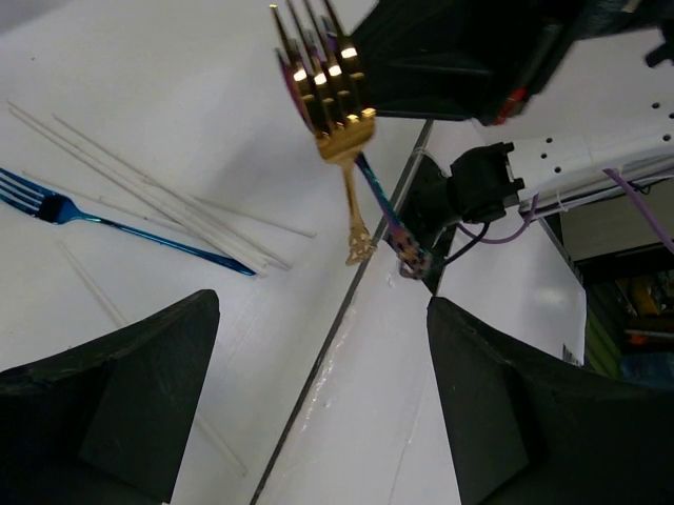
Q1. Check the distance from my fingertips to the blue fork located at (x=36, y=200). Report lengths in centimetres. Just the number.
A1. 26.0

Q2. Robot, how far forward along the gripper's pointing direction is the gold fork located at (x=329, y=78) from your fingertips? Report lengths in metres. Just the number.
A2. 0.074

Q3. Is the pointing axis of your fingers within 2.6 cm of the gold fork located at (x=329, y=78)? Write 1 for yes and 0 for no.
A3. 0

